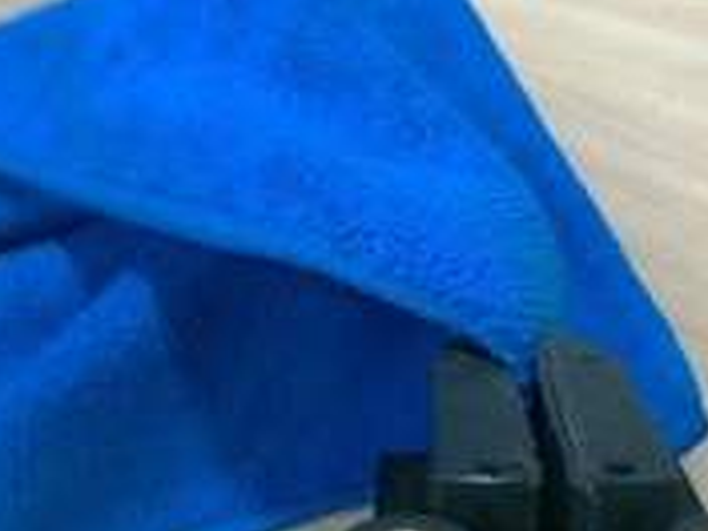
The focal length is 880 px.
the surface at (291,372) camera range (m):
0.170
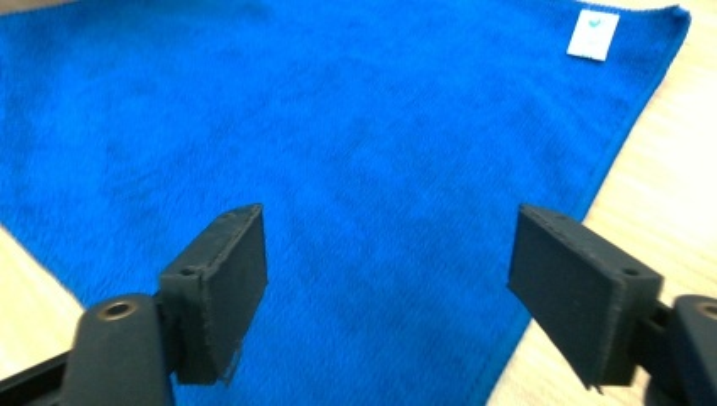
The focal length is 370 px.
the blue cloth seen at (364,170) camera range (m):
0.169
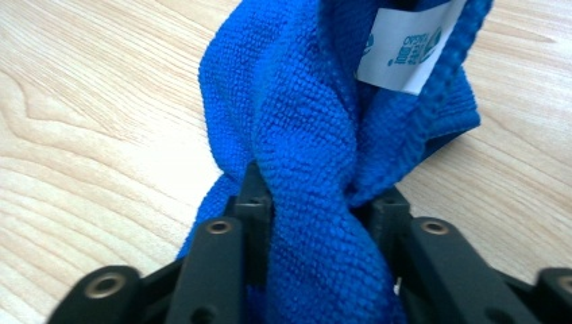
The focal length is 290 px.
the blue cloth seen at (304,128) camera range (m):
0.079
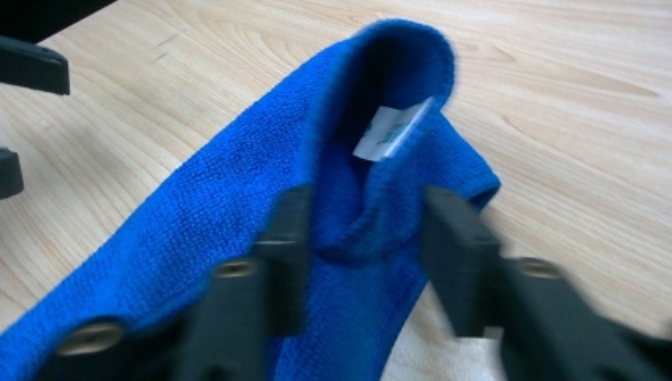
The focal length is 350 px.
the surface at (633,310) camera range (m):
0.120
